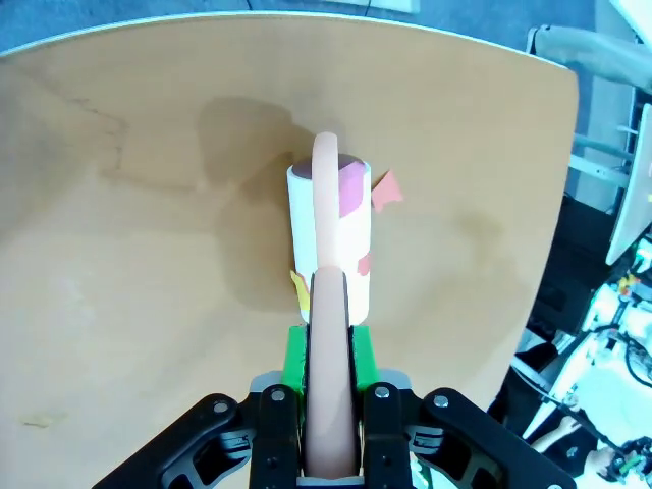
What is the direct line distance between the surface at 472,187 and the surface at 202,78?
Around 24.7 cm.
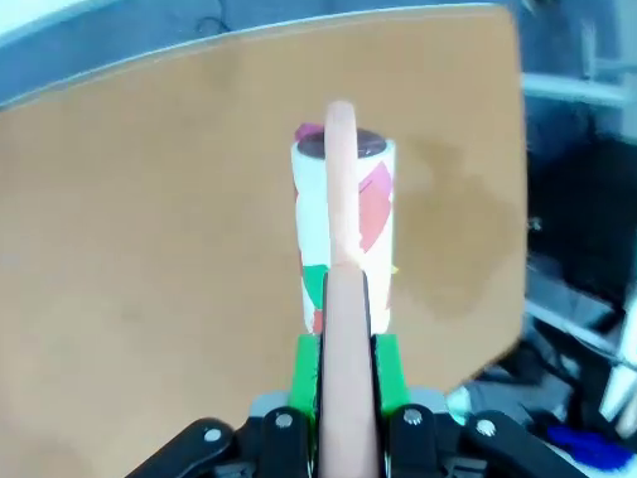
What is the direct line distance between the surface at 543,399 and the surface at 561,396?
Around 16.0 cm.
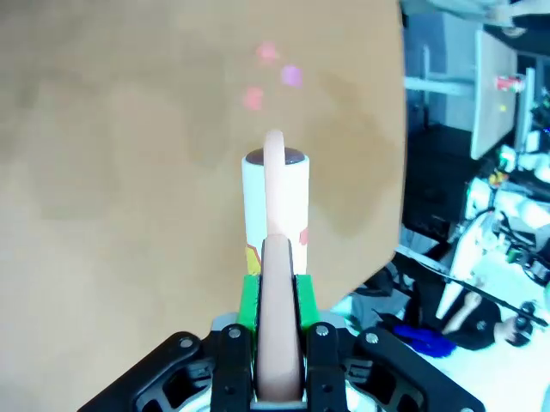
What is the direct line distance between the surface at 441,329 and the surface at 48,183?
Around 241.4 cm.
